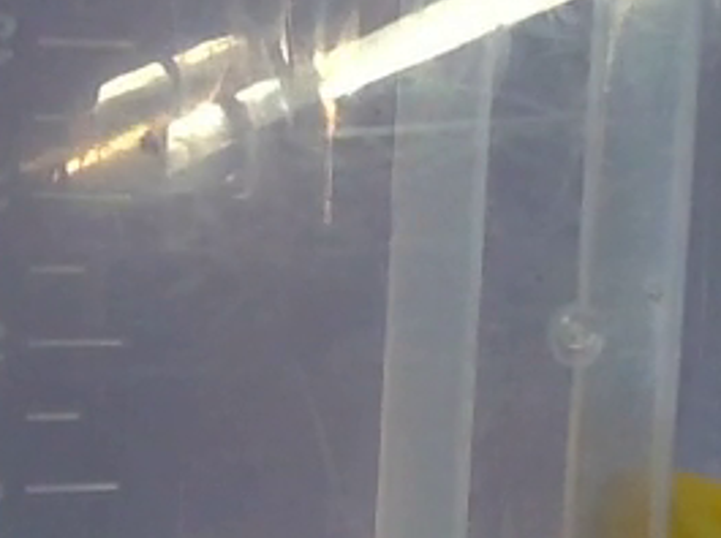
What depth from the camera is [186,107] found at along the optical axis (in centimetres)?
7.8

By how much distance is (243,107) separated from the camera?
80mm

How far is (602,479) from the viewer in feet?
0.32

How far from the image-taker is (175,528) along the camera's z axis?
0.08m

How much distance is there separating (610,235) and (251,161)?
0.03 meters

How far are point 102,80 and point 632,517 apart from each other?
5.6cm

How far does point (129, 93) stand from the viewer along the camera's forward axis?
0.08 m

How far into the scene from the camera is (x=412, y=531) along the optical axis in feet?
0.30

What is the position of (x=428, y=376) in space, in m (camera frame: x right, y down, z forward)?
(0.005, 0.008, 0.089)

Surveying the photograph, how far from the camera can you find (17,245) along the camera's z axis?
7.5cm

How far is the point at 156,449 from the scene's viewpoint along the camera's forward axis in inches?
3.20

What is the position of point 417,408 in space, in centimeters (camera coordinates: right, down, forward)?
(0.4, 1.1, 8.9)

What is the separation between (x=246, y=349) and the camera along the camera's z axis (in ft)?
0.27

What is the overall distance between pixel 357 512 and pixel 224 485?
0.037ft

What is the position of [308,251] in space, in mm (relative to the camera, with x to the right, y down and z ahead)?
(-4, -1, 84)

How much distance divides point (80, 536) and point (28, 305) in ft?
0.06
